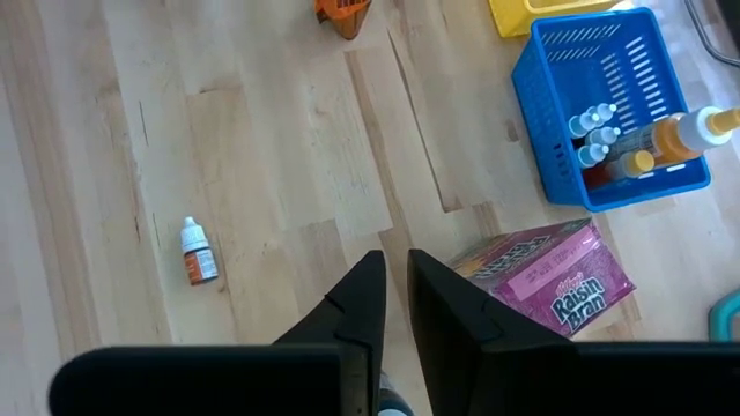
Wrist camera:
the small white-capped bottle at <198, 253> lateral side vs the fingertips: left
the pink Raisin Bran carton at <547, 277> lateral side vs the fingertips: right
the small white-capped bottle at <198, 253> approach depth from the jaw tips (inches): 5.3
the pink Raisin Bran carton at <547, 277> along-axis offset from the jaw tips (inches): 2.4
